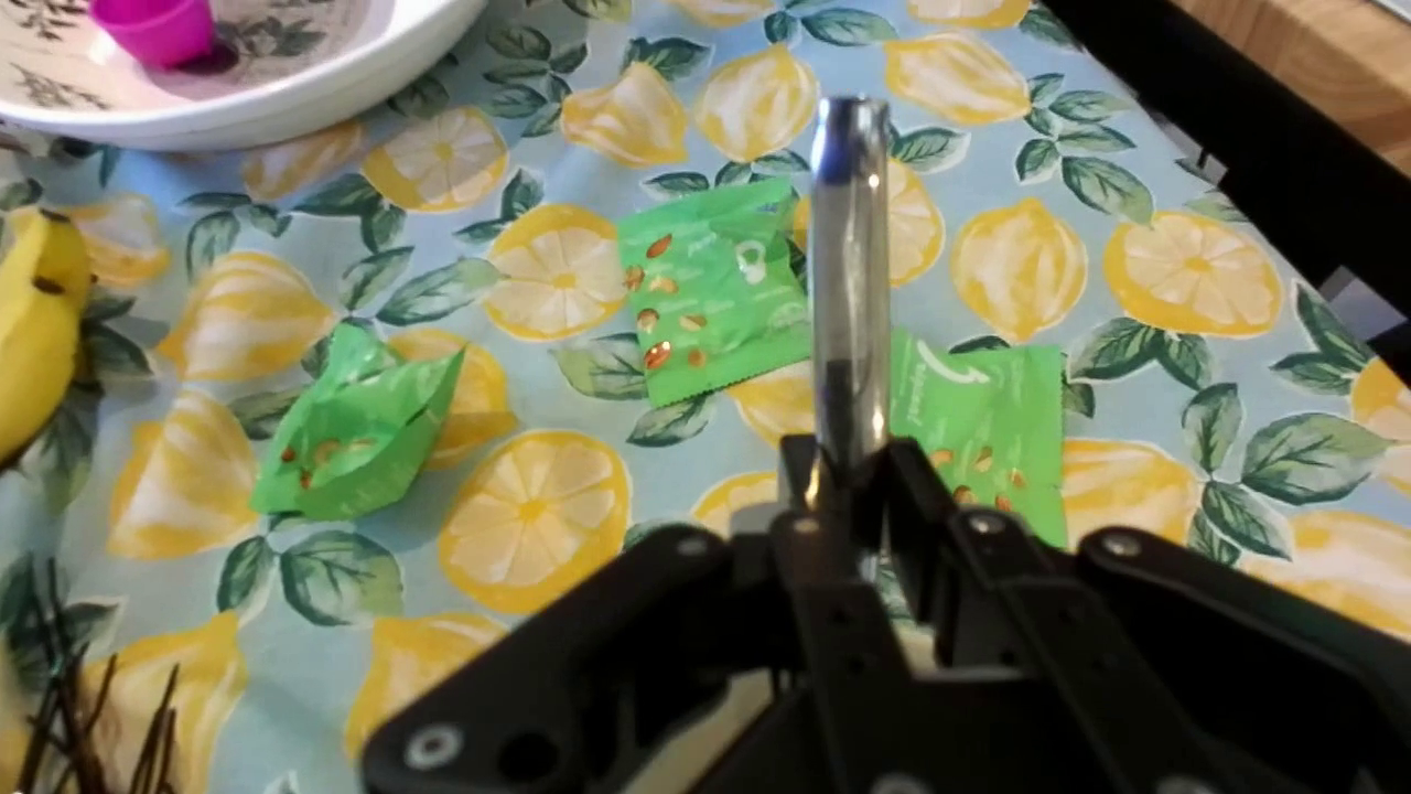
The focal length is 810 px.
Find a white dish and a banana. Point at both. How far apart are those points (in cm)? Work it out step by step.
White dish: at (299, 115), depth ≈ 39.2 cm
Banana: at (39, 332), depth ≈ 32.6 cm
Gap across the image ≈ 13.2 cm
Depth gap = 39.2 - 32.6 = 6.6 cm
Total distance = sqrt(gap across the image^2 + depth gap^2) = sqrt(13.2^2 + 6.6^2) = 14.8 cm
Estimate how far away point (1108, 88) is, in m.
0.446
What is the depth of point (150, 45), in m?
0.446
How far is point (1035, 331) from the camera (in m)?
0.365
